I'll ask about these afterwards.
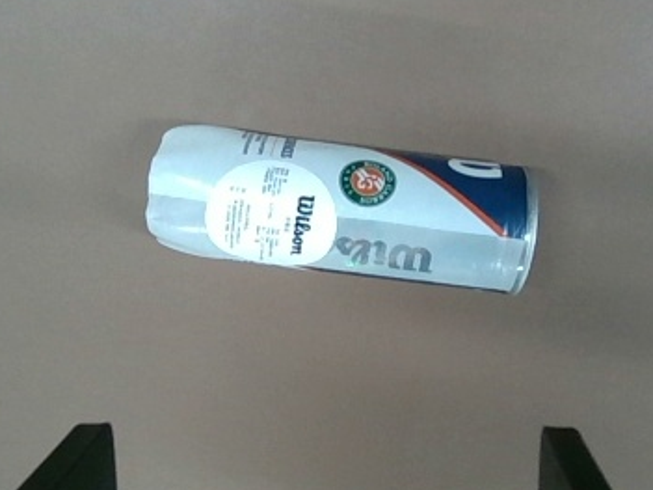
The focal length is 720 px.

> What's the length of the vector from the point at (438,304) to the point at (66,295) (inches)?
9.5
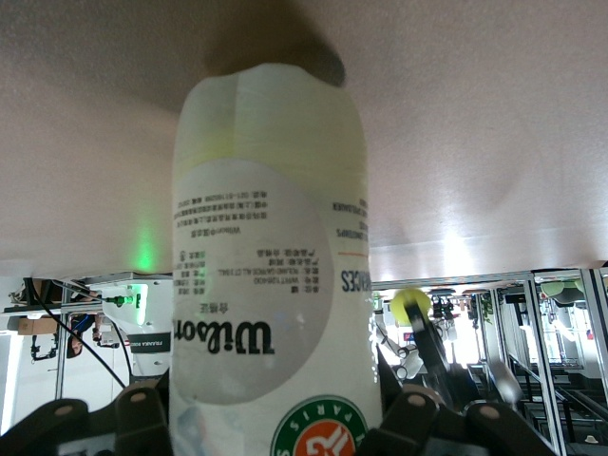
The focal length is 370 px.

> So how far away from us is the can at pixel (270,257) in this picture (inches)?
4.0
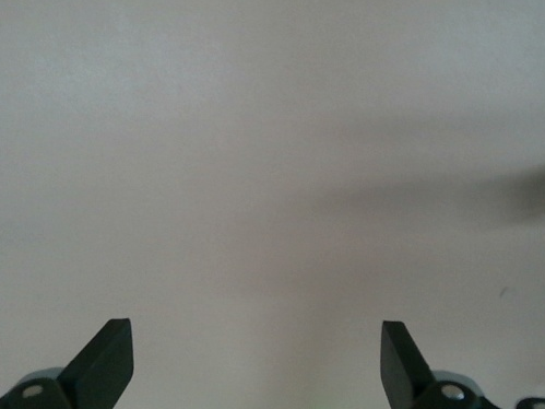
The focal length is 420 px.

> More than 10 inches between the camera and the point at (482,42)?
Yes
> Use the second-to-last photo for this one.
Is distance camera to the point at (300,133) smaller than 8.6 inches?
Yes
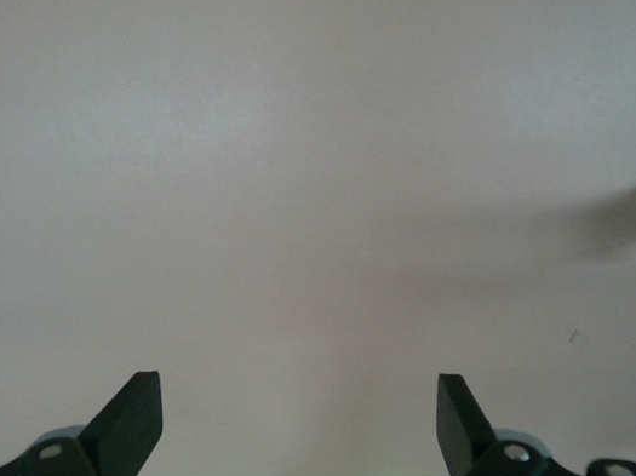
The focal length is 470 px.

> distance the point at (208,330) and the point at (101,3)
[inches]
18.1
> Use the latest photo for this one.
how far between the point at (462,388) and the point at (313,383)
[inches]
22.4
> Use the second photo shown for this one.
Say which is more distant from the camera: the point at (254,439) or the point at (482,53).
point at (482,53)
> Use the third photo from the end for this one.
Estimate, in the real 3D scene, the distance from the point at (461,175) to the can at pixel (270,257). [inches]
7.8
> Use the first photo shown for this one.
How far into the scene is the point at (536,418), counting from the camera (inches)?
19.3
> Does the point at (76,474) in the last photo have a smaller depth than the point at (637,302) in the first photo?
Yes
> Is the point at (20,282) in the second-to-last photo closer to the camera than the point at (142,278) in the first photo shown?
No
